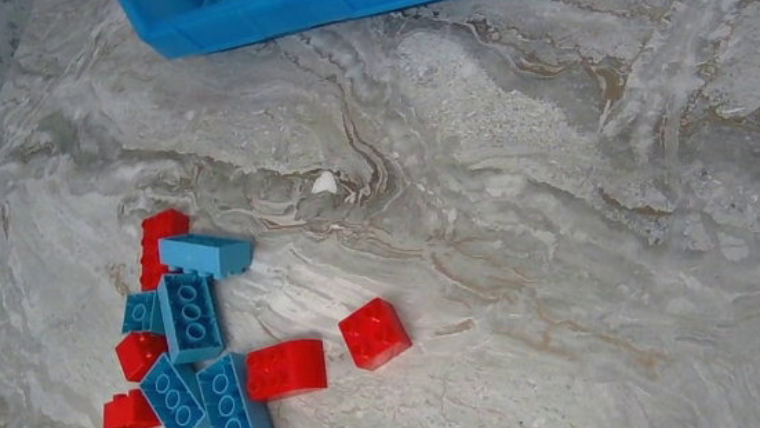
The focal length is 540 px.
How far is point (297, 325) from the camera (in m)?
0.368
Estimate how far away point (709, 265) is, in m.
0.267
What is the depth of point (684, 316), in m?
0.266
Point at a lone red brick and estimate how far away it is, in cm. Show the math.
Pixel: (374, 333)
Edge pixels: (359, 309), (390, 361)
Apparent size = √((390 - 359)² + (361 - 309)²) = 61 px
Real size ≈ 3.6 cm
Depth = focal length × real size / apparent size = 540 × 3.6 / 61 = 31.9 cm
